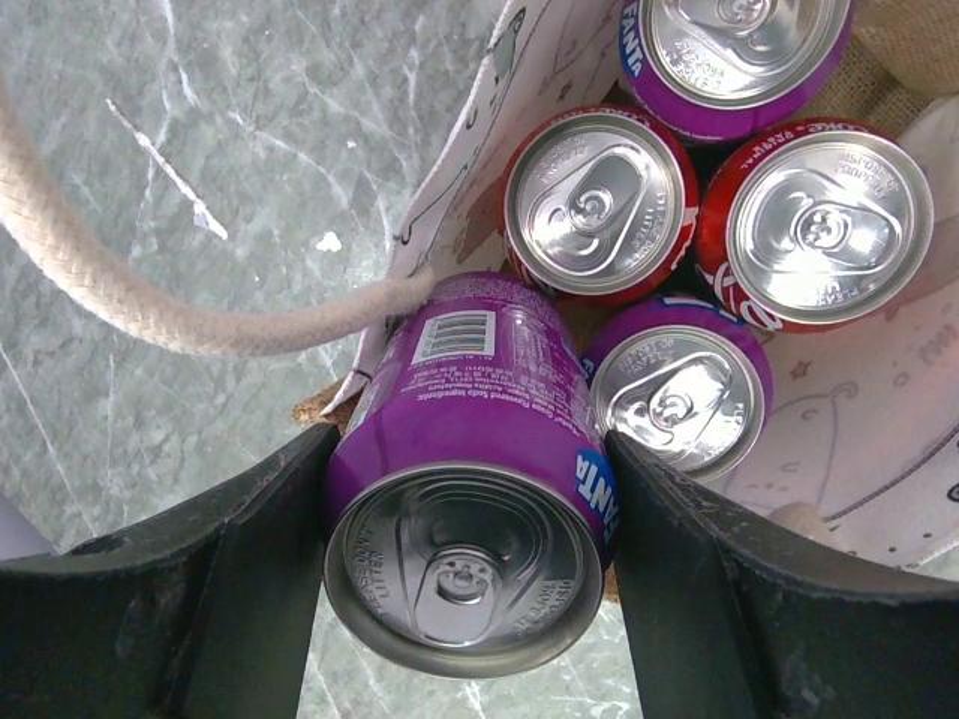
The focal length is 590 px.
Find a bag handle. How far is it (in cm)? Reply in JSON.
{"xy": [38, 216], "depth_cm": 8.9}
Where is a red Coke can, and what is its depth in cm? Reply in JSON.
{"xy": [814, 231], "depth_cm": 16.5}
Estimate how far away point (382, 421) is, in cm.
11.5
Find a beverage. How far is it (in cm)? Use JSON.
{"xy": [681, 375], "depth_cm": 18.2}
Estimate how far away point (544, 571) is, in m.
0.114
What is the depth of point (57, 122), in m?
0.344
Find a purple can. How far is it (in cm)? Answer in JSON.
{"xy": [471, 501], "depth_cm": 10.9}
